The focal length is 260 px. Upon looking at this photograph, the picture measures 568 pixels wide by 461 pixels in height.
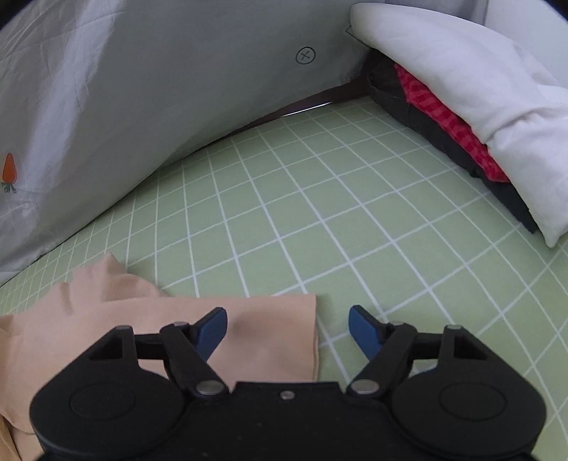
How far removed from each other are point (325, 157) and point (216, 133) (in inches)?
5.90

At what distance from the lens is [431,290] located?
0.157 metres

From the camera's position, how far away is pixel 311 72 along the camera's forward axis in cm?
30.1

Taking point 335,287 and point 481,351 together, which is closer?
point 481,351

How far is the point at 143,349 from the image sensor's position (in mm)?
81

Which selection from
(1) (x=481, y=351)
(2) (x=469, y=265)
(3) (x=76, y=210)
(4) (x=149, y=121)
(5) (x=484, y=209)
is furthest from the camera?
(3) (x=76, y=210)

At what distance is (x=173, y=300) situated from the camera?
167 mm

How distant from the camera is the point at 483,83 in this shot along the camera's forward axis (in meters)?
0.133

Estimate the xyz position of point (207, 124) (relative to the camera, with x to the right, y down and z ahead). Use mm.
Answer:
(-100, -145, 287)

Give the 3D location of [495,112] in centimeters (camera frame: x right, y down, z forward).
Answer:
(15.0, -9.6, 13.1)

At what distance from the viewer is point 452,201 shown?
20.1cm

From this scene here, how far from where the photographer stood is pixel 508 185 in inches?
6.39

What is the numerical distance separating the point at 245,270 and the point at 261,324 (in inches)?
1.92

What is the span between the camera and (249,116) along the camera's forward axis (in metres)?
0.319

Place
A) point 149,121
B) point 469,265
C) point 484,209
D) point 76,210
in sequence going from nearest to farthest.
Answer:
1. point 469,265
2. point 484,209
3. point 149,121
4. point 76,210

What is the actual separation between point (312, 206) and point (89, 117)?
25.0 cm

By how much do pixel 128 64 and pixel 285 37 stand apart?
0.177 m

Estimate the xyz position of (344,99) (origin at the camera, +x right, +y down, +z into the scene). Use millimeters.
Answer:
(84, -222, 357)

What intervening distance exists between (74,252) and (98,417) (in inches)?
13.47

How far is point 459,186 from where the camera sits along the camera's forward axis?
0.210m

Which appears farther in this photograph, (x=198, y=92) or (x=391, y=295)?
(x=198, y=92)

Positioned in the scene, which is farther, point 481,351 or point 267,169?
point 267,169

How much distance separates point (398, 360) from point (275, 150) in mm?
278
